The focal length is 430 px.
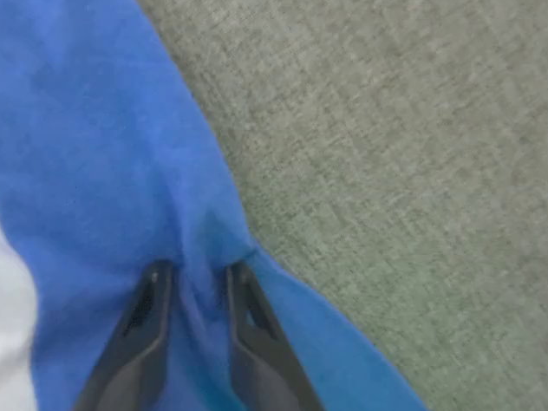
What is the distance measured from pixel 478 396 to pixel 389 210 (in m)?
0.05

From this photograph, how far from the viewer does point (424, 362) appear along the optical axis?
10.4 cm

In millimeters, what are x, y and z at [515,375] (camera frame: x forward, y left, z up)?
(112, -57, -41)

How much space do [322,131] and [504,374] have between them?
2.91 inches

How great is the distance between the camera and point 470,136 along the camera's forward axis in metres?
0.10

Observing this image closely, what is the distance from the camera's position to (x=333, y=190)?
0.305 feet

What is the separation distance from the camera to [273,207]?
0.09 meters

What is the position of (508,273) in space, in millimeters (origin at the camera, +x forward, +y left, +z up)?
(107, -53, -16)

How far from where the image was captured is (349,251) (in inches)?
3.76

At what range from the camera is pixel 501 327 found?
4.28 inches

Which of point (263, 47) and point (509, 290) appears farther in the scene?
point (509, 290)

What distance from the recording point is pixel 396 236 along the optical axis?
98 millimetres

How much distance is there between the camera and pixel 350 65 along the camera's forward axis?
0.09 meters

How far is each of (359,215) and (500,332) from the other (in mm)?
46

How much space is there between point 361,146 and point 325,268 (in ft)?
0.09

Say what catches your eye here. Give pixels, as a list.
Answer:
- blue strip (79, 126)
